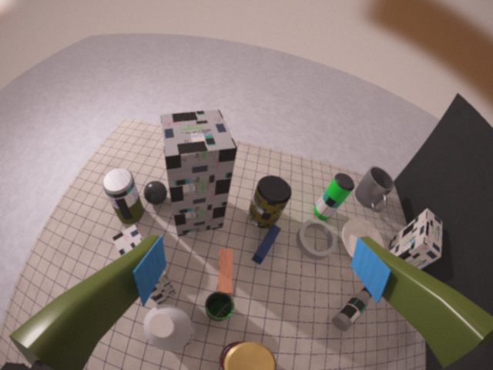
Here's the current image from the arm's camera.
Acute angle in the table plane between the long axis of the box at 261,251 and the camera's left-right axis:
60°
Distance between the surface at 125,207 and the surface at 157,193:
0.08 meters
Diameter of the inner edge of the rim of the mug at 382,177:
0.08 meters
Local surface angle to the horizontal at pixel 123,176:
0°
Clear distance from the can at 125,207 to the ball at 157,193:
0.01 meters
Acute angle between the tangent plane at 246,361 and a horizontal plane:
0°
